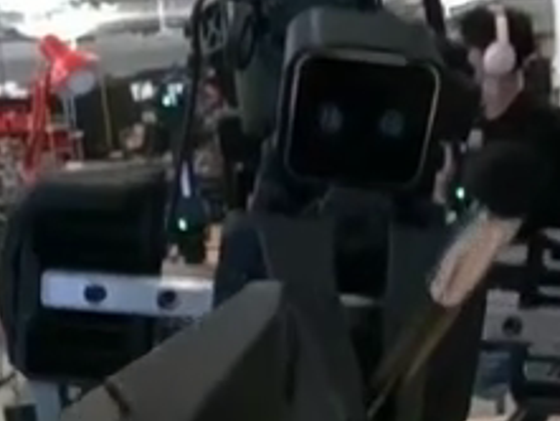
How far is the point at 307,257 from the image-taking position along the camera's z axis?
8.60 inches

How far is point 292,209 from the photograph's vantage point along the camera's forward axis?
253 millimetres

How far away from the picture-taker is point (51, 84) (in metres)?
5.64

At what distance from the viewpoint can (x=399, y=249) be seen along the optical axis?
8.78 inches

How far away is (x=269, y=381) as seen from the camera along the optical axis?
0.09 meters

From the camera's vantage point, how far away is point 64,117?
5574 mm

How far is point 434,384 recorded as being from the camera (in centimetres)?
22.2

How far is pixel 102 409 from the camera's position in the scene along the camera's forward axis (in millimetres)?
73
